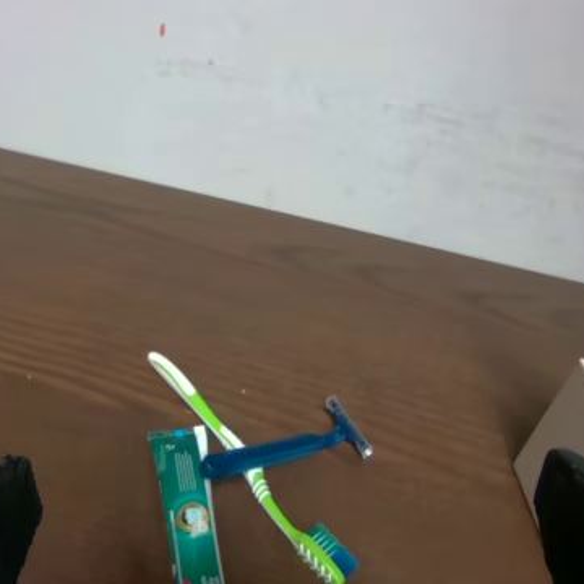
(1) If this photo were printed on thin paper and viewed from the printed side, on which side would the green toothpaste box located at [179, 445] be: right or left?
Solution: left
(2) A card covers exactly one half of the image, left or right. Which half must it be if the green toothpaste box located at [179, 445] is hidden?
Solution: left
